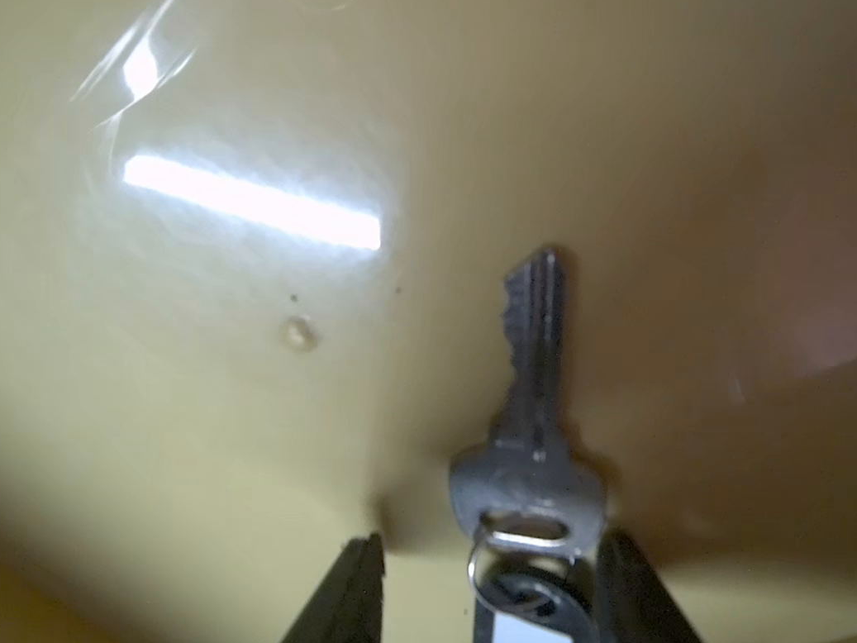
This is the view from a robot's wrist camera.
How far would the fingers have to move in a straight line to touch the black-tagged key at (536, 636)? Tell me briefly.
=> The separation between the fingertips and the black-tagged key at (536, 636) measures 1.4 centimeters.
